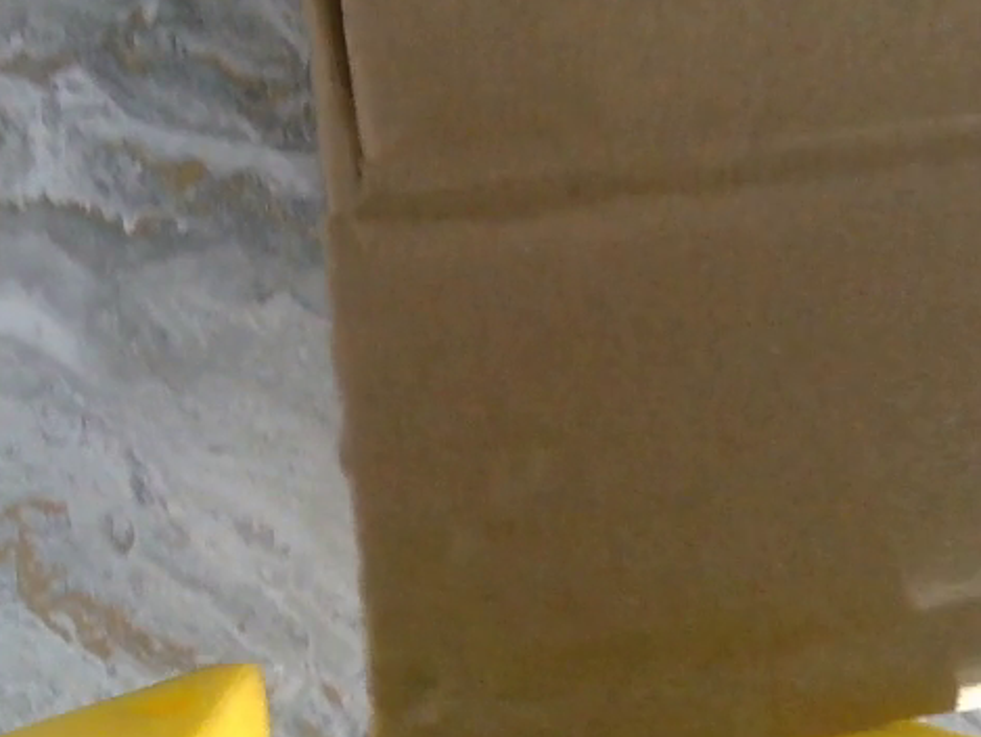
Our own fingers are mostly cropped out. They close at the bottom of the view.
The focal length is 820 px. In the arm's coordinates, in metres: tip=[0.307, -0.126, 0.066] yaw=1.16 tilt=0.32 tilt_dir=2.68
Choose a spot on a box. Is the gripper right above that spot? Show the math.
Box: at (685, 313)
Going straight down, the gripper lands at: (454, 706)
Error right in the image ≈ 0.019 m
Error up in the image ≈ 0.045 m
Image right, in the arm's axes = (cos(yaw), sin(yaw)) = (cos(1.16), sin(1.16)) = (0.399, 0.917)
Image up, in the arm's axes = (-sin(yaw), cos(yaw)) = (-0.917, 0.399)
Move = error right × image right + error up × image up = 0.019 × (0.399, 0.917) + 0.045 × (-0.917, 0.399) = (-0.034, 0.035) m
Goal = tip + move = (0.307, -0.126) + (-0.034, 0.035) = (0.273, -0.091) m
Length of the move = √((-0.034)² + 0.035²) = 0.049 m
Lined up (within 0.02 m)? 0.049 ≥ 0.02, so no
